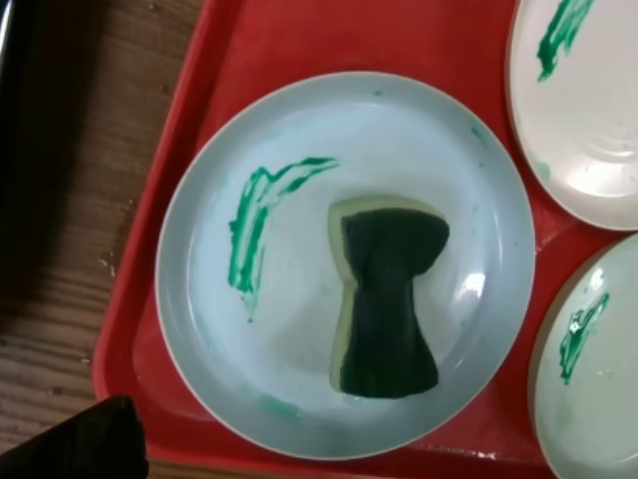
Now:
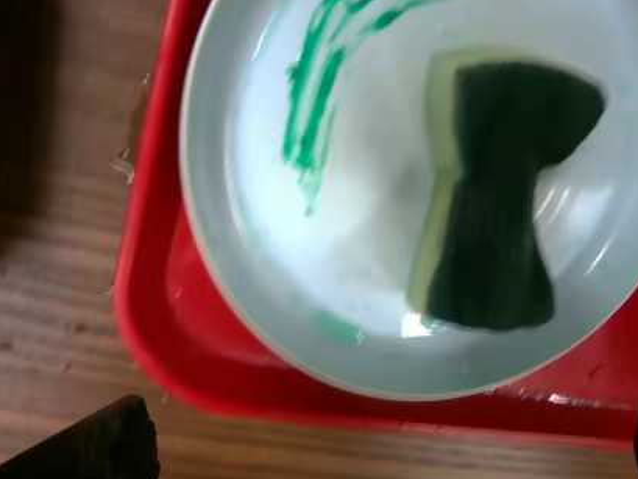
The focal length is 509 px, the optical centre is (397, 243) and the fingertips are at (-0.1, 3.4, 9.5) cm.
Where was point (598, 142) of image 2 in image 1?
[464, 250]
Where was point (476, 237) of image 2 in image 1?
[371, 330]
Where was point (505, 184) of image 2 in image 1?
[387, 291]
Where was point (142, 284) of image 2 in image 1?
[115, 355]
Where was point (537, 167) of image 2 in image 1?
[409, 277]
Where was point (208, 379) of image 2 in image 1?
[162, 436]
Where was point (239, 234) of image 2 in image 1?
[199, 342]
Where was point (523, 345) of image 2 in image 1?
[422, 408]
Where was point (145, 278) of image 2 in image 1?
[118, 353]
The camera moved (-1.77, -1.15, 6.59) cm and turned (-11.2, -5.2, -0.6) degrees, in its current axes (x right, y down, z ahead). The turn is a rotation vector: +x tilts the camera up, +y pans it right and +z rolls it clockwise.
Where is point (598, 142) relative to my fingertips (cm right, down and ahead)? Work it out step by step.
Match in image 1: (464, 250)
Lens distortion: small
With the camera's turn undone = (464, 250) rotated by (11.2, 5.2, 0.6) degrees = (514, 150)
Shift in x = 514 - 598 = -84 px
Pixels from centre = 514 - 397 = 117 px
Depth = (focal length × move right - pixels from centre × move ahead) / shift = (509 × (-1.77) - 117 × 6.59) / (-84) = (-900.93 - 771.03) / (-84) = -1671.96 / (-84) = 19.9 cm
Right of the camera = (x - centre x) × depth / focal length = (598 - 397) × 19.9 / 509 = 7.9 cm
Down from the camera = (y - centre y) × depth / focal length = (142 - 243) × 19.9 / 509 = -3.9 cm
Offset = (right, down, depth) - fingertips = (7.9, -3.9, 19.9) - (-0.1, 3.4, 9.5) = (8.0, -7.3, 10.4) cm
Between the fingers? no
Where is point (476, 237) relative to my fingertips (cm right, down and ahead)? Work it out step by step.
Match in image 1: (371, 330)
Lens distortion: small
With the camera's turn undone = (371, 330) rotated by (11.2, 5.2, 0.6) degrees = (417, 230)
Shift in x = 417 - 476 = -59 px
Pixels from centre = 417 - 397 = 20 px
Depth = (focal length × move right - pixels from centre × move ahead) / shift = (509 × (-1.77) - 20 × 6.59) / (-59) = (-900.93 - 131.8) / (-59) = -1032.73 / (-59) = 17.5 cm
Right of the camera = (x - centre x) × depth / focal length = (476 - 397) × 17.5 / 509 = 2.7 cm
Down from the camera = (y - centre y) × depth / focal length = (237 - 243) × 17.5 / 509 = -0.2 cm
Offset = (right, down, depth) - fingertips = (2.7, -0.2, 17.5) - (-0.1, 3.4, 9.5) = (2.8, -3.6, 8.0) cm
Between the fingers? no
